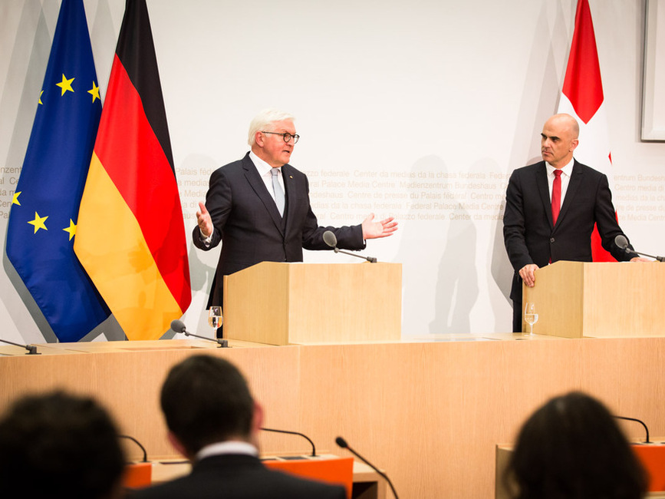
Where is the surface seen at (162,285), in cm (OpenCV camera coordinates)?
(-107, 23, 1059)

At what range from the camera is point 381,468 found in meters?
6.99

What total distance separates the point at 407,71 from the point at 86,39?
2.88 m

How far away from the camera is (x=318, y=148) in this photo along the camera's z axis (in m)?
12.2

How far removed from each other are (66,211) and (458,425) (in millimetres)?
3947

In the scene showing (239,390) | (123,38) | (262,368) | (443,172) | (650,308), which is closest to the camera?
(239,390)

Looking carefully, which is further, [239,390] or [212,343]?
[212,343]

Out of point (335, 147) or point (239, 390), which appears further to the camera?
point (335, 147)

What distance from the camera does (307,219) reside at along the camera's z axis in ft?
32.2

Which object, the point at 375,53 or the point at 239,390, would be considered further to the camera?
the point at 375,53

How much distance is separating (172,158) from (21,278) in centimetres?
123

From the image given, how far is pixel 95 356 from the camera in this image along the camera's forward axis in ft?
20.5

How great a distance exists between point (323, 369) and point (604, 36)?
7107mm

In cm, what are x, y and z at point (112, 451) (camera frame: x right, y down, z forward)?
(-34, 31, 260)

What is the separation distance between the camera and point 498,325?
519 inches

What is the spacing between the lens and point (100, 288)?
10.2 metres

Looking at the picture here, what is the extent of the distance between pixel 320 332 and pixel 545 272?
1754mm

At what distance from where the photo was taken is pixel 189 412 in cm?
347

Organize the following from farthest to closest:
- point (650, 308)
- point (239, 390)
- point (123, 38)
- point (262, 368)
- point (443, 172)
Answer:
point (443, 172), point (123, 38), point (650, 308), point (262, 368), point (239, 390)

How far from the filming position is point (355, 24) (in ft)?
40.7

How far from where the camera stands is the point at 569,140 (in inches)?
411

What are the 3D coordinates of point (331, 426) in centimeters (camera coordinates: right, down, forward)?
(0, 72, 685)

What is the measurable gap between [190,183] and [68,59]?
1.42 m
